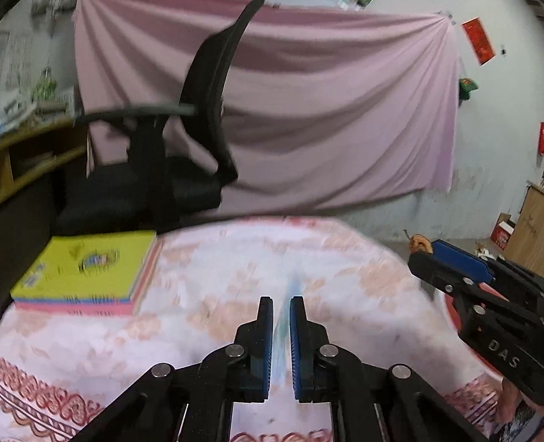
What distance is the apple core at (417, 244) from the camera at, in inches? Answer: About 6.0 inches.
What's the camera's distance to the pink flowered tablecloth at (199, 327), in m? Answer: About 0.186 meters from the camera.
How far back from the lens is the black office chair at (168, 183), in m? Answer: Close to 0.423 meters.
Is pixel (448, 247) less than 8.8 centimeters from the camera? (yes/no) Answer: No.
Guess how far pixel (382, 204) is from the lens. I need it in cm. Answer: Roughly 123.5 centimeters from the viewpoint.
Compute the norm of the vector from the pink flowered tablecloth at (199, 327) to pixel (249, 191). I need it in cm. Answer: Looks like 85.2 centimeters.
